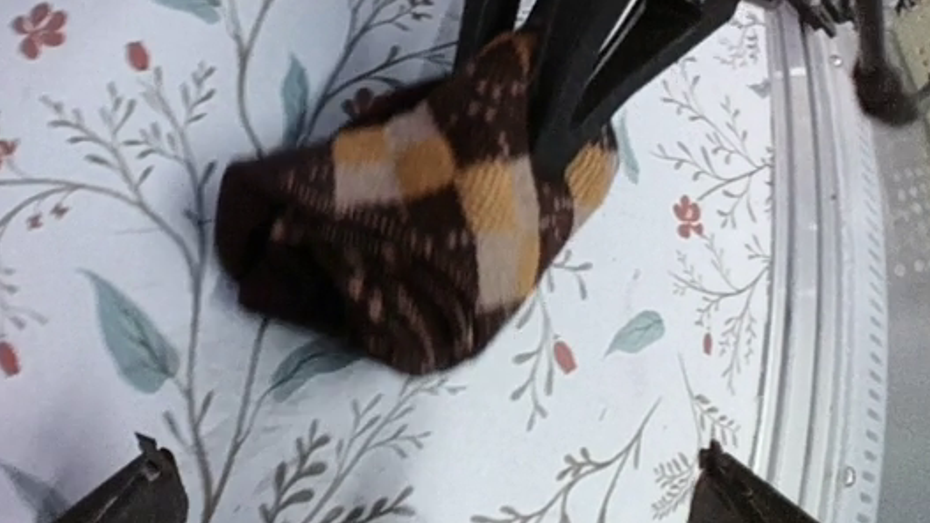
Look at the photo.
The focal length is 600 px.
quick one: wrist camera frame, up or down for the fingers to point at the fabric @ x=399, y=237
Up.
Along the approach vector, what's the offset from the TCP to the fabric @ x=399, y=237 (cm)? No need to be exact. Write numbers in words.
Four centimetres.
